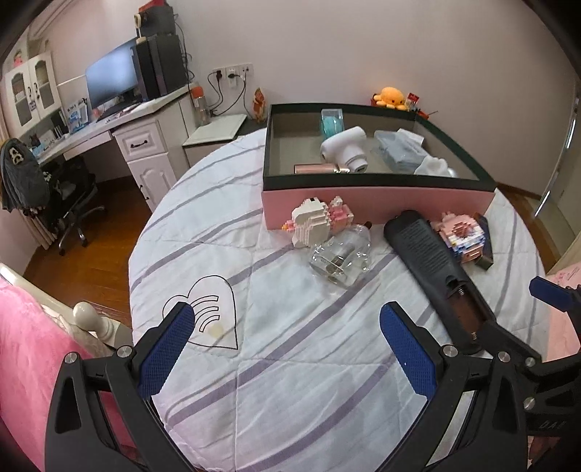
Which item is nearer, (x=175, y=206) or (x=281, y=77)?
(x=175, y=206)

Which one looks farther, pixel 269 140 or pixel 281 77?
pixel 281 77

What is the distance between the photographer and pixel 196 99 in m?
1.086

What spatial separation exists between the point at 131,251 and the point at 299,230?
1.388 metres

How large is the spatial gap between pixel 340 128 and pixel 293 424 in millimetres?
341

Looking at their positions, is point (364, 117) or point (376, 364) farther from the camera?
point (364, 117)

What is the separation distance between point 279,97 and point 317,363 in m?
1.462

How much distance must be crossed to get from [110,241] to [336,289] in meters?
1.655

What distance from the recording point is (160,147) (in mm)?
915

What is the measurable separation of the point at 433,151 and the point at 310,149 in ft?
0.721

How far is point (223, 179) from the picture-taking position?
281mm

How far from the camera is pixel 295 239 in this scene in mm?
200

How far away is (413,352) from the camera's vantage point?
7.2 centimetres

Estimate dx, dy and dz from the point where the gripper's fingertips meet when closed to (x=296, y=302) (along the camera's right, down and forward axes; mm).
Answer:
(9, 13, 35)

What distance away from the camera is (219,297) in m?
0.170

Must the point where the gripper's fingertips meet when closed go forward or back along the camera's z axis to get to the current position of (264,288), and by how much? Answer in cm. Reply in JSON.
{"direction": "forward", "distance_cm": 4.5}

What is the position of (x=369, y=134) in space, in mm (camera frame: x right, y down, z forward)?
(156, -195, 363)

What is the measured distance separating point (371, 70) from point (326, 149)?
1.314 meters

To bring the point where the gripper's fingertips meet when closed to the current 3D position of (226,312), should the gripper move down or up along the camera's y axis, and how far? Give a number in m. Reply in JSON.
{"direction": "down", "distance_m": 0.022}

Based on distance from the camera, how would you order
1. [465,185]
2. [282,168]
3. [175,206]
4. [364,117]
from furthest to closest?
[364,117], [282,168], [175,206], [465,185]

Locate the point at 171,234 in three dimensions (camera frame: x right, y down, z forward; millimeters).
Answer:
(-123, -5, 219)

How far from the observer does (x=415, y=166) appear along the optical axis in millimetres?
257

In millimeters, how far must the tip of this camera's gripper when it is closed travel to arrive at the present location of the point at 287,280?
49

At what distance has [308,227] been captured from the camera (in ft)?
0.591

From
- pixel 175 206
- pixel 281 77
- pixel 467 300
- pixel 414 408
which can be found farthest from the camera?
pixel 281 77

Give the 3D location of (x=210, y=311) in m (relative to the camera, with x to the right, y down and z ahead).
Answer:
(-0.059, 0.056, 0.162)

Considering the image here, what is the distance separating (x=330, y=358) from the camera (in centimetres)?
13.5
